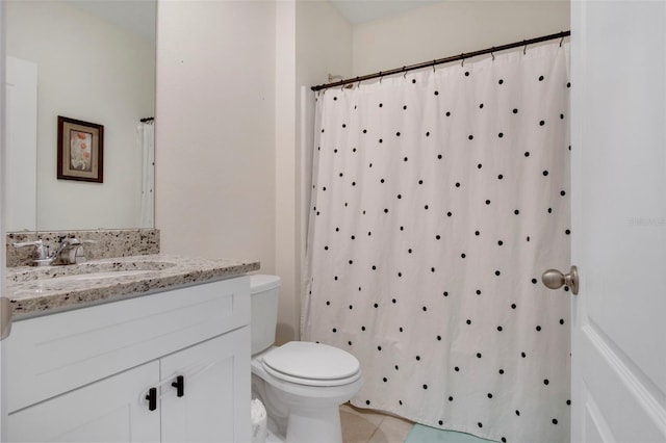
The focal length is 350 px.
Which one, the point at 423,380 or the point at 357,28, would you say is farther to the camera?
the point at 357,28

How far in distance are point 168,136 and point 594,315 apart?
5.13 feet

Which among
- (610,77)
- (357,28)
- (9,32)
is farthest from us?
(357,28)

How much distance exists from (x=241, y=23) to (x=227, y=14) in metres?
0.10

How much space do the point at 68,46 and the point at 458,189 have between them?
5.46 ft

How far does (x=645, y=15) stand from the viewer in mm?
479

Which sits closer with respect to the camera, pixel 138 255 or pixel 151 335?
pixel 151 335

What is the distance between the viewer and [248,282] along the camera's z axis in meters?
1.13

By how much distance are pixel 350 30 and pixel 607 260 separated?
2.47m

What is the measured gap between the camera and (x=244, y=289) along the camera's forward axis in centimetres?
112

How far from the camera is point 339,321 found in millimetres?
1998

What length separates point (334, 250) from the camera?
201 centimetres

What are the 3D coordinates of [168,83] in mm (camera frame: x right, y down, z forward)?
(-704, -588, 1503)

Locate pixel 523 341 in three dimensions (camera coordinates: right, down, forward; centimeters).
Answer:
(85, 54, 157)

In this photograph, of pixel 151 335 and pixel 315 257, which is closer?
pixel 151 335

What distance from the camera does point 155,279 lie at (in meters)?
0.84

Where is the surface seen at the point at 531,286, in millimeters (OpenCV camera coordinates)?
(874, 287, 1553)

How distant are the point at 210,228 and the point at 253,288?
377 mm

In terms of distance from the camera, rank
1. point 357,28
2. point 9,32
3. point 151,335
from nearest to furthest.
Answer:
1. point 151,335
2. point 9,32
3. point 357,28

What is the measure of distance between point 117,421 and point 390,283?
1352mm

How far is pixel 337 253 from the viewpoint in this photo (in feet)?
6.55

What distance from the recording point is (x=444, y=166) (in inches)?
68.7

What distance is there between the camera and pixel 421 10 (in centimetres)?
236
